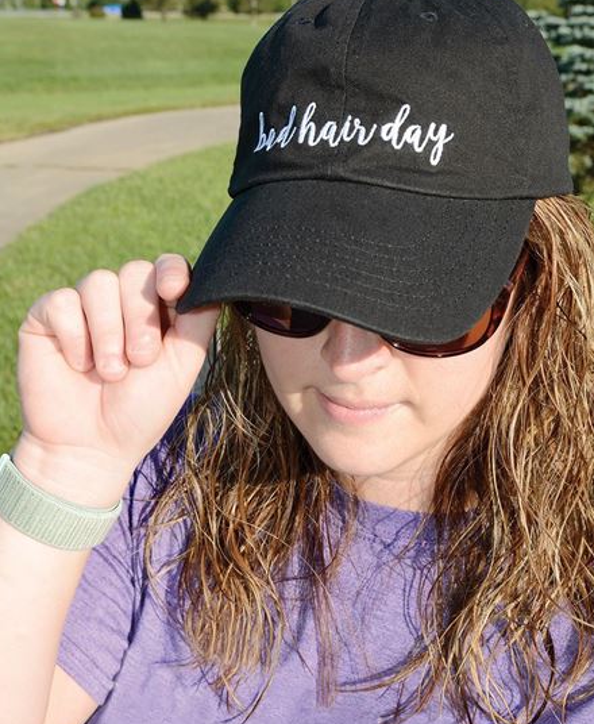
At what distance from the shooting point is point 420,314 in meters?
1.26

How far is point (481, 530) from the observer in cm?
164

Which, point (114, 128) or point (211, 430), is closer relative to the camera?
point (211, 430)

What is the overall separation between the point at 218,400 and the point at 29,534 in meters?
0.47

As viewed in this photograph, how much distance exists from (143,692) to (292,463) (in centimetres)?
45

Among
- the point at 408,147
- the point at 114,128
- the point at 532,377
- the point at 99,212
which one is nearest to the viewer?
the point at 408,147

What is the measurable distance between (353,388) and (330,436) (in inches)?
3.5

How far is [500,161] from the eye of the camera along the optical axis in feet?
4.39

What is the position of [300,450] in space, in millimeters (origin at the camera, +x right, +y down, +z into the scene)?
(6, 154, 1761)

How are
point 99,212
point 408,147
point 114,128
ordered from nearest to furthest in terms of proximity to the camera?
point 408,147
point 99,212
point 114,128

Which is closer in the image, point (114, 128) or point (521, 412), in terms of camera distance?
point (521, 412)

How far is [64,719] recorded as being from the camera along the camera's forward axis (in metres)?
1.64

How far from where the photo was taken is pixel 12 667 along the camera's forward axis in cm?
148

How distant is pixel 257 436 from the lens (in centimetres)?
178

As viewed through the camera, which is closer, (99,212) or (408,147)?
(408,147)

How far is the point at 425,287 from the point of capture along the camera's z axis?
128 cm

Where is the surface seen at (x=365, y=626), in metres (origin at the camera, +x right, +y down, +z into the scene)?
(0.11, 0.42, 1.61)

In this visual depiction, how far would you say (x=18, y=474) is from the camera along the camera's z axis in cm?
149

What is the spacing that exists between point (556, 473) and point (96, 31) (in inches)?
1651

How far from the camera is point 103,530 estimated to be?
152 cm

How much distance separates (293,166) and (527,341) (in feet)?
1.55

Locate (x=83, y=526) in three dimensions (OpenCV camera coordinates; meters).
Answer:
(-0.31, 0.24, 1.49)

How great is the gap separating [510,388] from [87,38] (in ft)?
127
